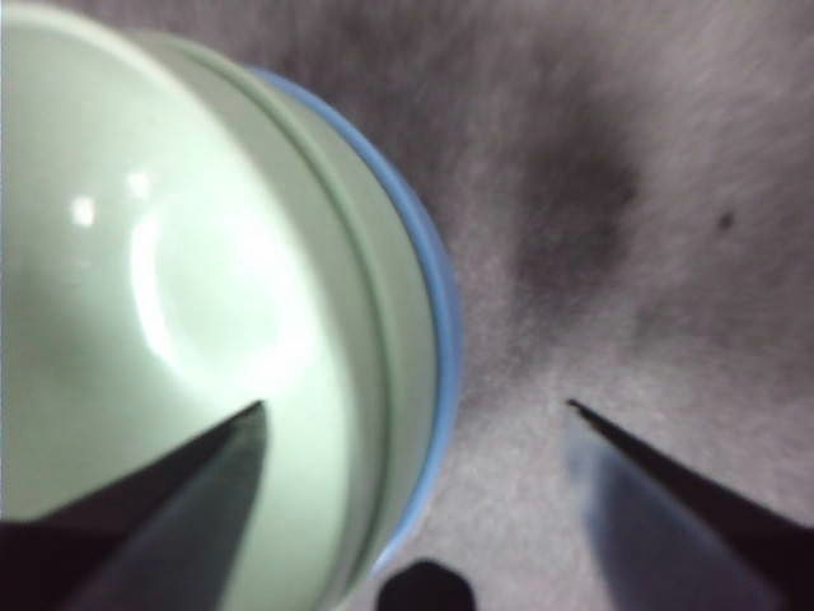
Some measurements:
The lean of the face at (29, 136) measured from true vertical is 28°.
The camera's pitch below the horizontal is 65°.
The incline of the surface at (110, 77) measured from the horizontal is 77°.
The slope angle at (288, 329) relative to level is 5°.
